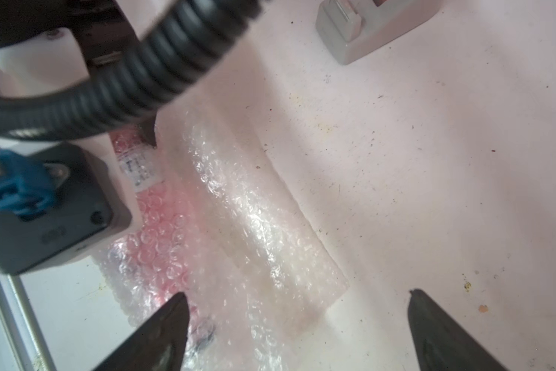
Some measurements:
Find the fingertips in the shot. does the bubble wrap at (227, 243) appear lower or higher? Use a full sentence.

In the shot, the bubble wrap at (227, 243) appears higher than the fingertips.

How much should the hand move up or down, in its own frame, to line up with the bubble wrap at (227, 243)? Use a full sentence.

The TCP, moving up or down in the end effector's frame to center on the bubble wrap at (227, 243), needs to go 2.7 inches down.

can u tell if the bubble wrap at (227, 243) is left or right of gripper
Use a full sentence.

Aligning the TCP with the bubble wrap at (227, 243) requires a shift to the left.

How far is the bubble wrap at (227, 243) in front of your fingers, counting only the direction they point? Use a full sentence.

Moving straight along its axis, the tool tip reaches the level of the bubble wrap at (227, 243) after 4.0 inches.

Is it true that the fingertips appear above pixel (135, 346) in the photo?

Yes.

